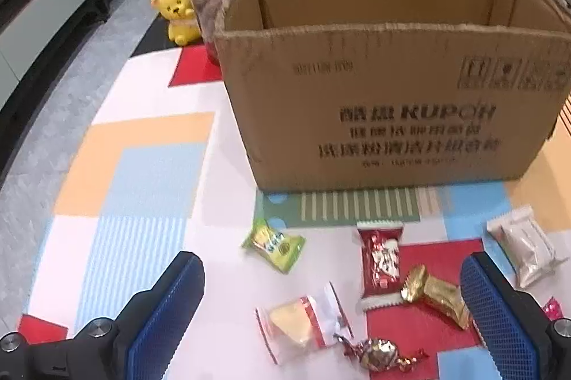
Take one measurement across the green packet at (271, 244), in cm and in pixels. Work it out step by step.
Real size ≈ 4.0 cm
Edges: (250, 234), (298, 258)
Size in pixels = sqrt((298 - 250)^2 + (258 - 234)^2) = 54 px
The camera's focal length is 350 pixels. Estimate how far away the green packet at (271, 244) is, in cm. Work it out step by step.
Distance = focal length * real size / size in pixels = 350 * 4.0 / 54 = 25.9 cm
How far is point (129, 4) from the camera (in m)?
1.486
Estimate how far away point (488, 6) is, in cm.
29.7
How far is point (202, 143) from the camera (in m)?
0.332
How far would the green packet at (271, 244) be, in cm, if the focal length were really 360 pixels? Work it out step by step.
Distance = focal length * real size / size in pixels = 360 * 4.0 / 54 = 26.7 cm
